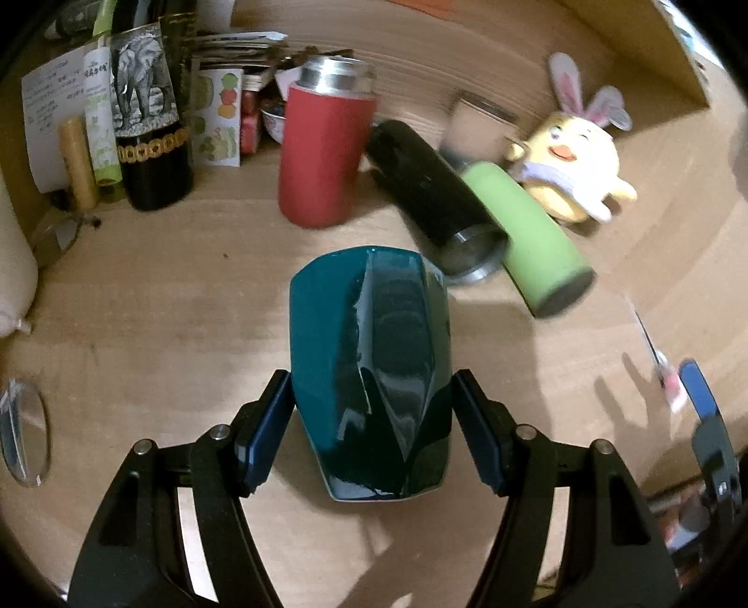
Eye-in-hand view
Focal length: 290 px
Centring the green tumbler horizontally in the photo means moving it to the left.
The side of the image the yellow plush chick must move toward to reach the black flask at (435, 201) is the left.
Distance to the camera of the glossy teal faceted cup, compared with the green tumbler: closer.
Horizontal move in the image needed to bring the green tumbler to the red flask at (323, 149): left.
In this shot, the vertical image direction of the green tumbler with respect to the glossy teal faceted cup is up.
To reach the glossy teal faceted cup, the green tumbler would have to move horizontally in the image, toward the left.
